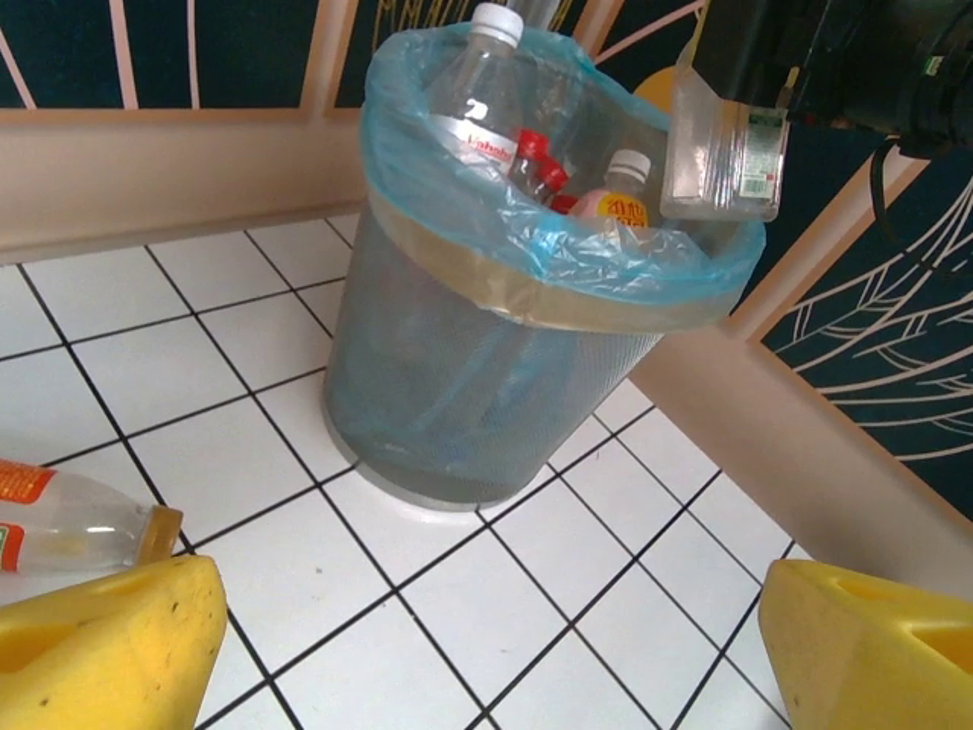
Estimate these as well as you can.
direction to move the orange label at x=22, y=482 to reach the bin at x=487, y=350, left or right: right
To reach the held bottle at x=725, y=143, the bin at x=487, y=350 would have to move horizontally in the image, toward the right.
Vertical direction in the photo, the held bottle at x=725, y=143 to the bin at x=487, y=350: down.
